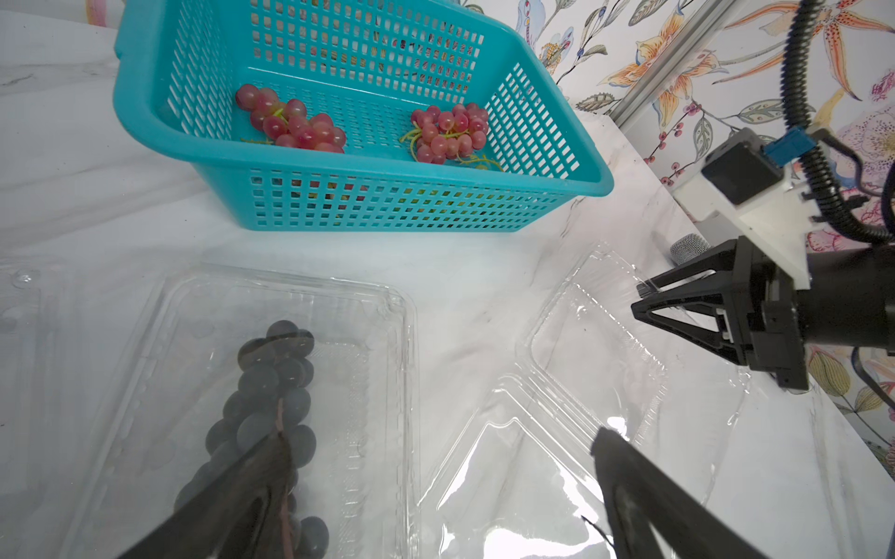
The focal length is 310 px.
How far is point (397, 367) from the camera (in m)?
0.236
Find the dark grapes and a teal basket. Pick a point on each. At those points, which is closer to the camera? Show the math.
Dark grapes: pixel (277, 386), depth ≈ 16.3 cm
Teal basket: pixel (387, 203), depth ≈ 23.8 cm
Comparison: 16.3 < 23.8
Closer: dark grapes
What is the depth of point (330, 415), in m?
0.204
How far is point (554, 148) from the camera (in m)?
0.336
